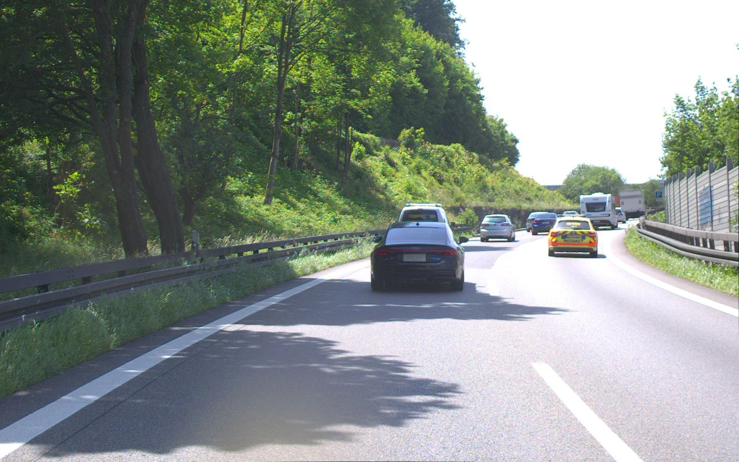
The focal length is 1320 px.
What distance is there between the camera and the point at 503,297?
82.0 ft

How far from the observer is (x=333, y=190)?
2881 inches

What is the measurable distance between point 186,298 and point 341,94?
48.5 metres

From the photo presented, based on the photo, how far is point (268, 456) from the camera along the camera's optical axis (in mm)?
8335

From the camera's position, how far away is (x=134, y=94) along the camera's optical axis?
2724cm

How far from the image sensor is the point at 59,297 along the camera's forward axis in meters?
14.6

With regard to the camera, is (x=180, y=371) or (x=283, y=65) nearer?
(x=180, y=371)

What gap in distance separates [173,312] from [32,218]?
25.1 m

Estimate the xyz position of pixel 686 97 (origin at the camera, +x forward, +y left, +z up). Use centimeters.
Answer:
(6558, -1591, 636)

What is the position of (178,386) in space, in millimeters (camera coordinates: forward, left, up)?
(11753, 1684, -1416)

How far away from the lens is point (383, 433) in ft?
30.8

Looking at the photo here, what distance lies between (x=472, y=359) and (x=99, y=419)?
18.4ft

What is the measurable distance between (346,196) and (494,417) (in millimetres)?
62901

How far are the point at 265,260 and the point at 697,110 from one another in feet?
134

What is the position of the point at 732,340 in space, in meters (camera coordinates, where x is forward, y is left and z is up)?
(17.04, -4.72, -1.47)

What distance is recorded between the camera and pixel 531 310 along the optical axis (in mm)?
21565

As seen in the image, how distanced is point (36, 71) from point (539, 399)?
20.1 m

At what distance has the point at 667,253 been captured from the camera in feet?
135

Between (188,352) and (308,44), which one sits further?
(308,44)

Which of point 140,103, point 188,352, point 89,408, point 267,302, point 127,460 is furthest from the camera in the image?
point 140,103

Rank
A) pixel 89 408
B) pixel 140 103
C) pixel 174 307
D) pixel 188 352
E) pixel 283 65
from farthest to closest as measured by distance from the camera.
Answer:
1. pixel 283 65
2. pixel 140 103
3. pixel 174 307
4. pixel 188 352
5. pixel 89 408

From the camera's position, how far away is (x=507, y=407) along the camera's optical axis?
35.4ft

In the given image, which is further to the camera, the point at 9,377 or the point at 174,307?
the point at 174,307
